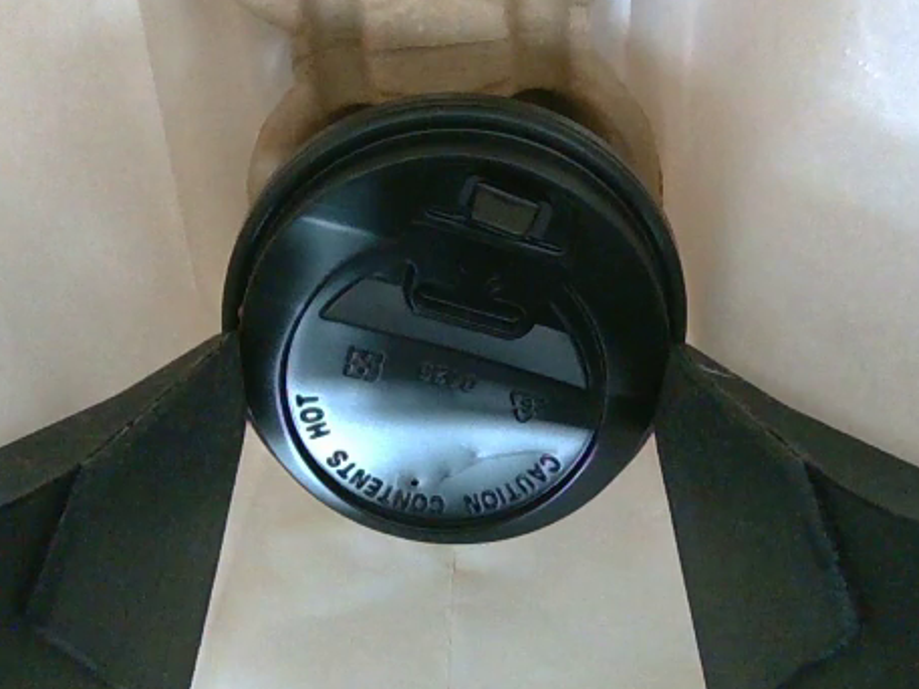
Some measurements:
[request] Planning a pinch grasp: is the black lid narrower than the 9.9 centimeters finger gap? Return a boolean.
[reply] True
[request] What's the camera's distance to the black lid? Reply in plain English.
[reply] About 13.5 centimeters from the camera.
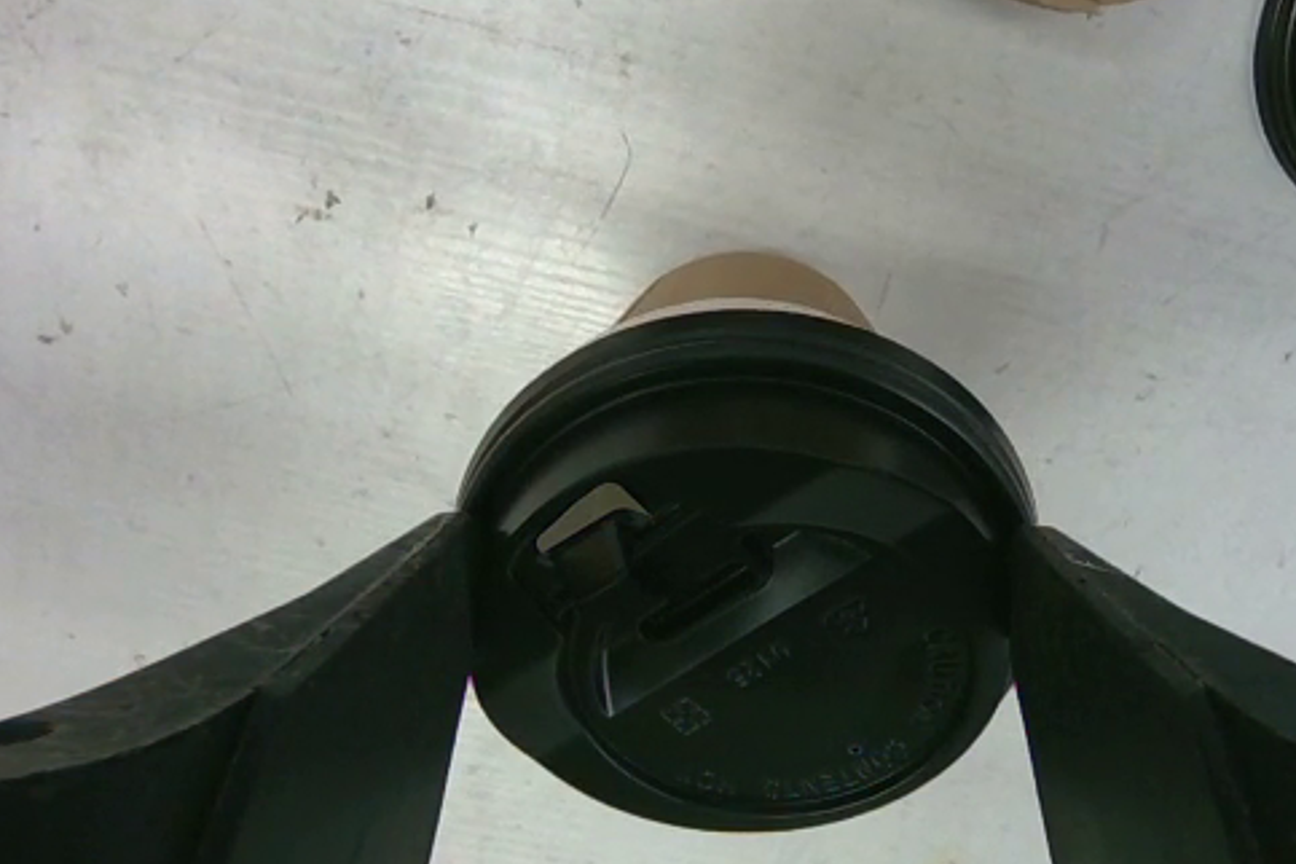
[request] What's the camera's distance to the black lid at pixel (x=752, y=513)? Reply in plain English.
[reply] About 13.6 centimeters from the camera.
